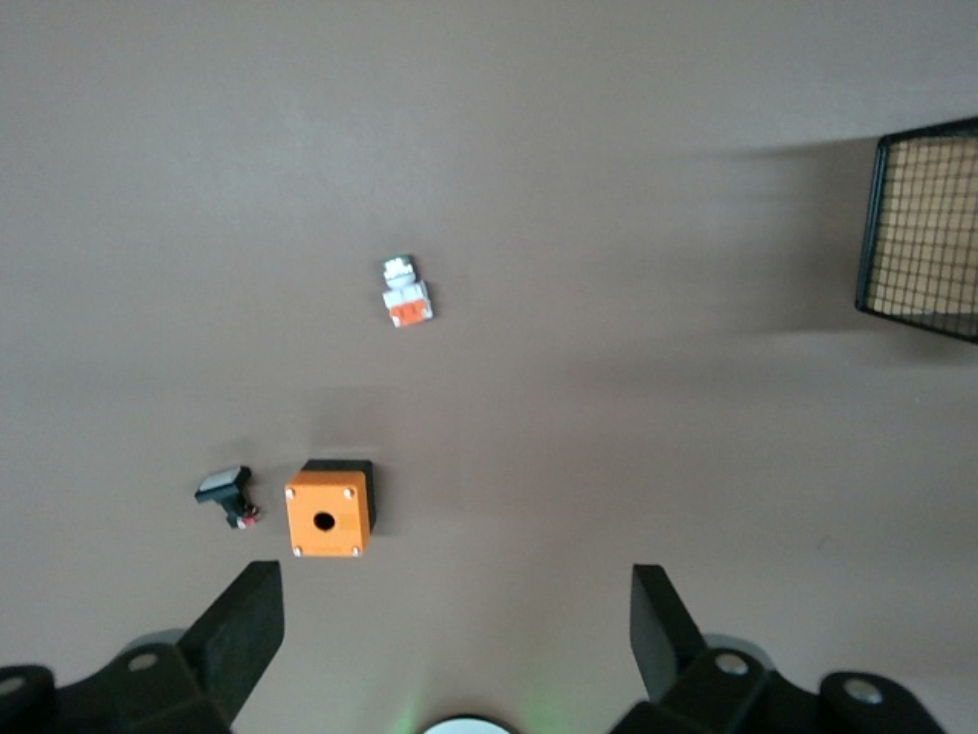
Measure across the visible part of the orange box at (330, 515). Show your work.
Actual span ≈ 9.5 cm
Edge pixels: (330, 461), (330, 555)
Span in the image = 555 − 461 = 94 px
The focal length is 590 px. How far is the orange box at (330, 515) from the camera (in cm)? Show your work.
Distance from the camera = focal length × actual span ÷ span in the image = 590 × 9.5 ÷ 94 = 59.6 cm
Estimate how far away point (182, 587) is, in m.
0.680
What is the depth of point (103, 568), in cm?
67.6
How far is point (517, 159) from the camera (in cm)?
54.2
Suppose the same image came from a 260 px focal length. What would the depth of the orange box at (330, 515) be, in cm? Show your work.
Distance from the camera = focal length × actual span ÷ span in the image = 260 × 9.5 ÷ 94 = 26.3 cm
